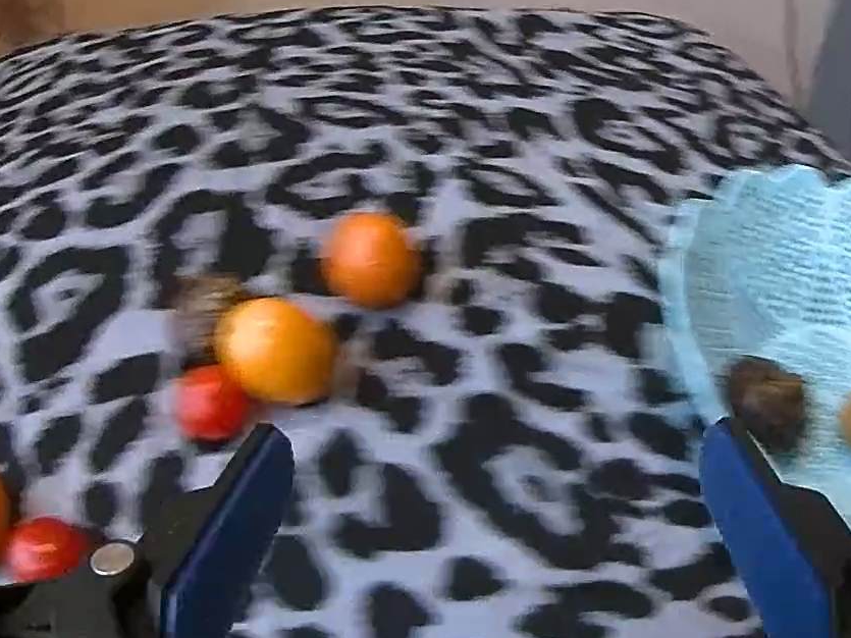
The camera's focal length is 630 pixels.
<question>Which of the dark wrinkled fruit seen at (x=765, y=395) or the large orange seen at (x=369, y=262) sits with a smaller gap to the image's upper border?</question>
<answer>the large orange</answer>
<question>Taking image rows numbered from the top, is the row of the large orange seen at (x=369, y=262) minus the row of the dark wrinkled fruit seen at (x=765, y=395) positive or negative?</question>
<answer>negative</answer>
<question>If the dark wrinkled fruit seen at (x=765, y=395) stays put and the large orange seen at (x=369, y=262) is nudged sideways toward it, is the large orange seen at (x=369, y=262) nudged left or right?</question>
<answer>right</answer>
<question>Is the dark wrinkled fruit seen at (x=765, y=395) farther from the right or left edge of the photo?</question>
<answer>left</answer>
